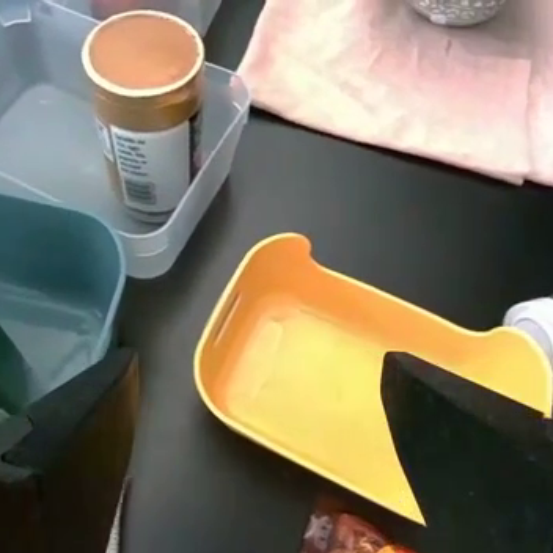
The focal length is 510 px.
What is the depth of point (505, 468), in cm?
6.8
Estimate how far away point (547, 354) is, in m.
0.267
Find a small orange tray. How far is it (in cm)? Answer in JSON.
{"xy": [303, 327], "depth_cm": 30.0}
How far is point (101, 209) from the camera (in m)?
0.336
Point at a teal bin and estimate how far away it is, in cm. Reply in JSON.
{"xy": [29, 253], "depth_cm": 28.0}
